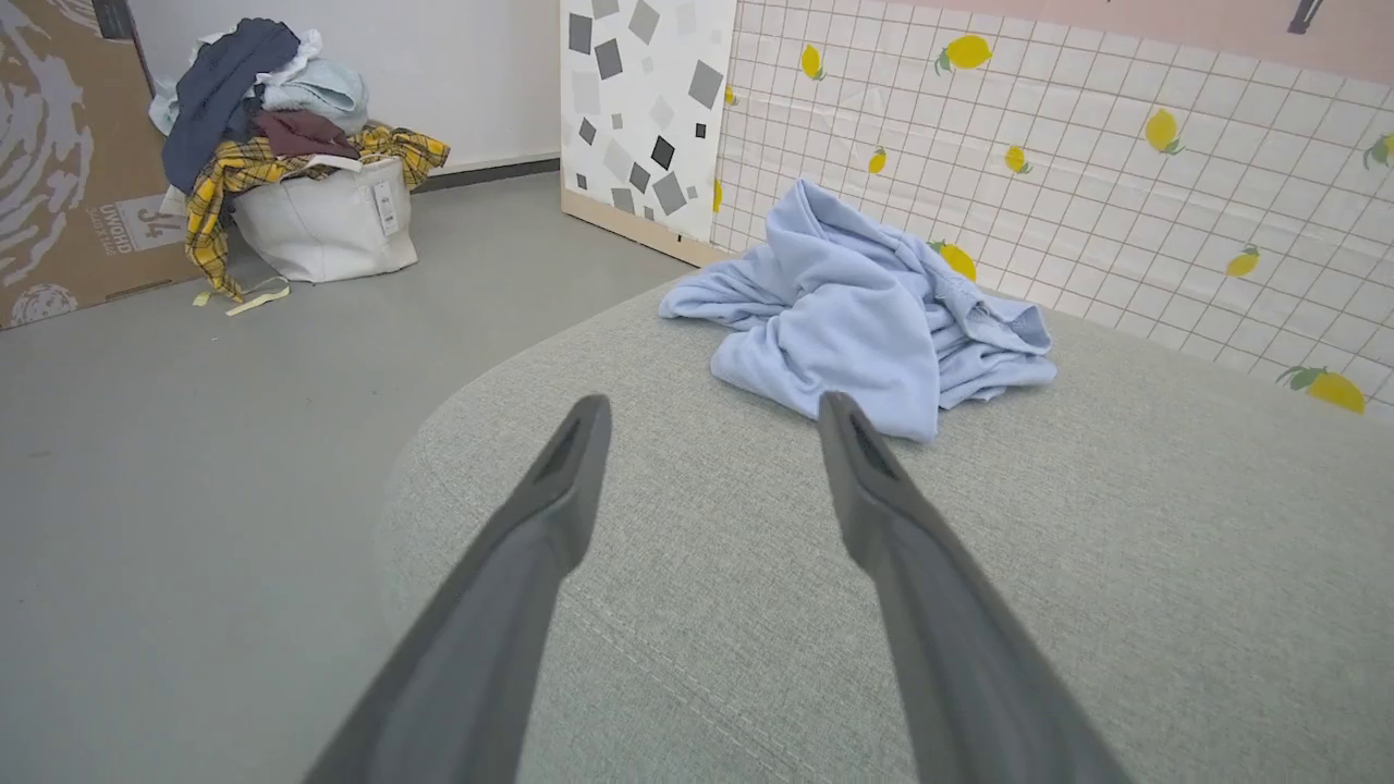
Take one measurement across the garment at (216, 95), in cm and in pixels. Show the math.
Real span ≈ 10.4 cm
Edge pixels: (186, 73), (237, 111)
Span in pixels = √((237 − 186)² + (111 − 73)²) = 64 px
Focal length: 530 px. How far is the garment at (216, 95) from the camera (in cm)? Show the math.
Depth = focal length × real span / span in pixels = 530 × 10.4 / 64 = 86.1 cm
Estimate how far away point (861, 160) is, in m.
1.00
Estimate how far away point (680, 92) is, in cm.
116.9
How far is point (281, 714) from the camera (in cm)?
47.4
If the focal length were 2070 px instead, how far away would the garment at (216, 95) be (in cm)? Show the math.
Depth = focal length × real span / span in pixels = 2070 × 10.4 / 64 = 336.4 cm
